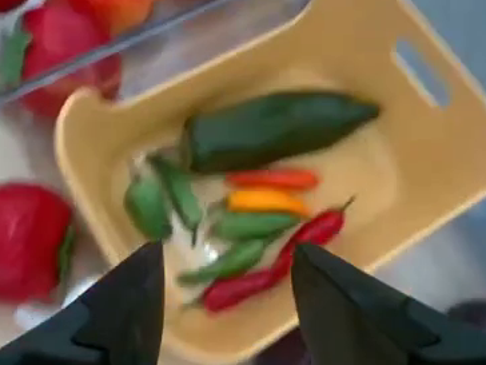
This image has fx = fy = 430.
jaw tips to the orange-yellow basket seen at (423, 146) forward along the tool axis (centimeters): 15.6
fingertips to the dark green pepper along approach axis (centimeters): 16.3
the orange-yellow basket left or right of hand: right
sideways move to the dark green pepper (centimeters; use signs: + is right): 4.2
